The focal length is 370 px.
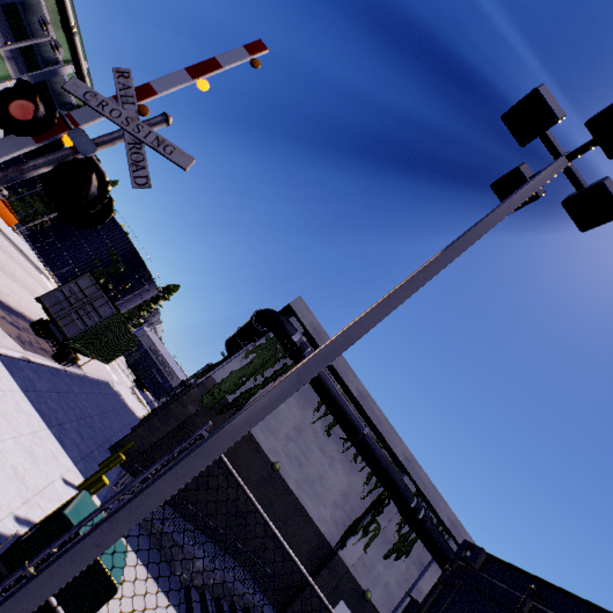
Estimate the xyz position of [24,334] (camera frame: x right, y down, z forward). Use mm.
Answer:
(-12219, 1197, 16057)

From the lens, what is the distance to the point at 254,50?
653cm

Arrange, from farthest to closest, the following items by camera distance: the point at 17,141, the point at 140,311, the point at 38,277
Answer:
the point at 140,311
the point at 38,277
the point at 17,141

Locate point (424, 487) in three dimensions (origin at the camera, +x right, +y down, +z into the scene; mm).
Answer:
(5968, 9113, 18882)

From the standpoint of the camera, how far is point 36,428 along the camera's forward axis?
944 cm

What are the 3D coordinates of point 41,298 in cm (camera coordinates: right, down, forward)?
(-1108, -35, 1543)

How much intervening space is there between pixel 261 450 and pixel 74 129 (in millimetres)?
15546

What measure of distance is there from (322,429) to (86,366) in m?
18.4

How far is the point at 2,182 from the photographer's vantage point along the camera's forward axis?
4.69 meters

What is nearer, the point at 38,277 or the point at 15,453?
the point at 15,453

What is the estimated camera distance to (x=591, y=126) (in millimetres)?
5489

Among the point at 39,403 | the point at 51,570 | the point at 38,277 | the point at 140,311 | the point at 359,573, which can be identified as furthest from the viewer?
the point at 140,311

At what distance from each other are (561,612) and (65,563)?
3.37 metres

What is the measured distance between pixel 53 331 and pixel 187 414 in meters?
7.42

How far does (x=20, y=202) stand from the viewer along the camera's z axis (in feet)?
189

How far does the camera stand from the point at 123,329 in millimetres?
19710

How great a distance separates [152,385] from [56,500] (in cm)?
6439

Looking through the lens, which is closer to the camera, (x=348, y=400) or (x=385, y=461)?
(x=385, y=461)

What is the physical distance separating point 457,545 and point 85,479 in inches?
712

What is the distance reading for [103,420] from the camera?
18.1 m

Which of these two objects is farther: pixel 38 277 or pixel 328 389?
pixel 38 277

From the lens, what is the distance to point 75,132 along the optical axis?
5018mm

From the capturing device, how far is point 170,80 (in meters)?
5.83
